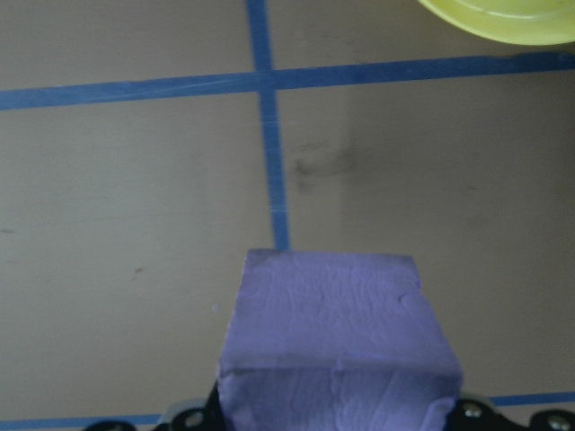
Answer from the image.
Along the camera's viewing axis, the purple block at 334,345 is 11 centimeters out.
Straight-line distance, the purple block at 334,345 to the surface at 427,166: 15 centimeters.
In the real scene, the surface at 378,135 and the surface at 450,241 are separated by 8 centimeters, point to point.
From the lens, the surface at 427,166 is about 24 centimeters away.
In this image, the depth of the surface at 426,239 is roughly 25 centimeters.
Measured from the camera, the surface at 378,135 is 23 centimeters away.
